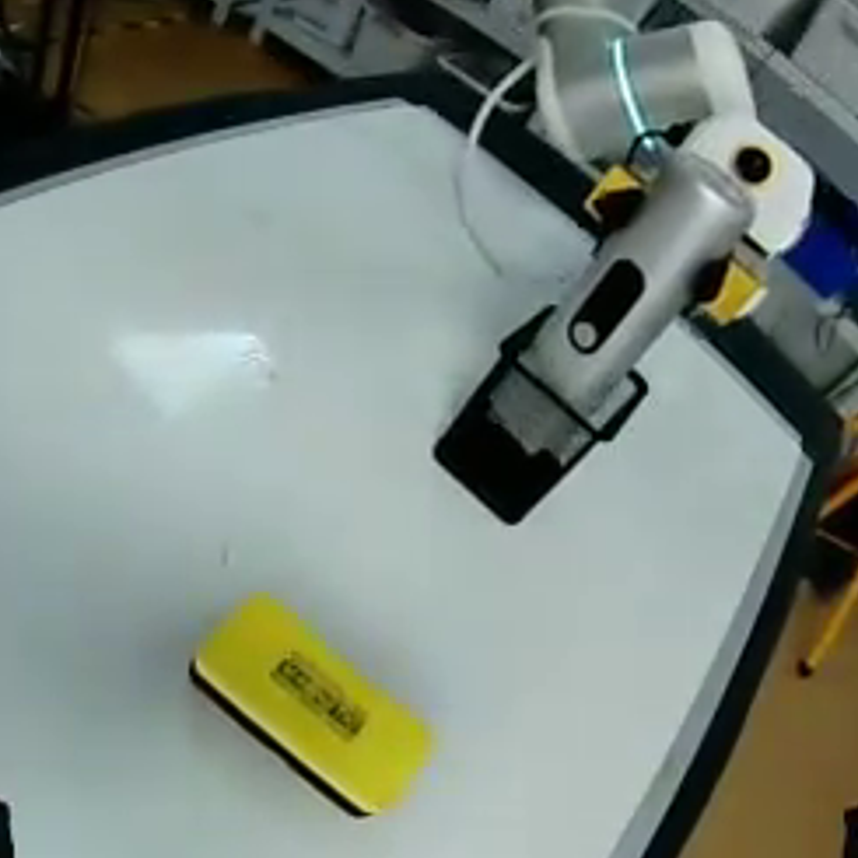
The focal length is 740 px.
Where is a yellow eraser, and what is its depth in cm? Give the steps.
Pixel: (274, 674)
Edges: (219, 629), (407, 787)
Span in the image = √((407 − 219)² + (787 − 629)²) = 246 px
Physical span ≈ 10.8 cm
Depth = focal length × physical span ÷ span in the image = 740 × 10.8 ÷ 246 = 32.5 cm
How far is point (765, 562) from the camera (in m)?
0.549
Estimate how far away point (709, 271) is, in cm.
31.5
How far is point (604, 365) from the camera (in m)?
0.363
